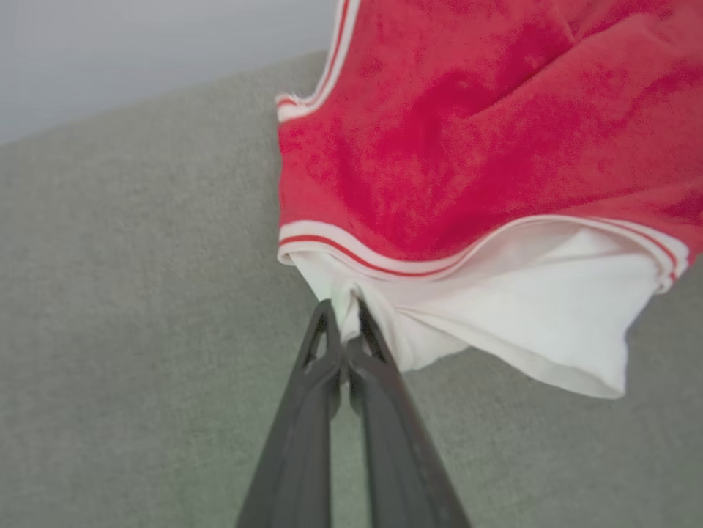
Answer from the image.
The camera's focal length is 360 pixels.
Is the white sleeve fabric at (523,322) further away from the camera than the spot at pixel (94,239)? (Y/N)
N.
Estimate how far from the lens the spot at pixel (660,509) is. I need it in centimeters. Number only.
15.5
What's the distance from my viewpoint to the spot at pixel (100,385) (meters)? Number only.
0.188
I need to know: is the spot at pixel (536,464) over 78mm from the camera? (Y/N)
Y.
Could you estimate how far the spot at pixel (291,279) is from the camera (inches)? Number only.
7.6
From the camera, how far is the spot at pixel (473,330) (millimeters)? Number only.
145
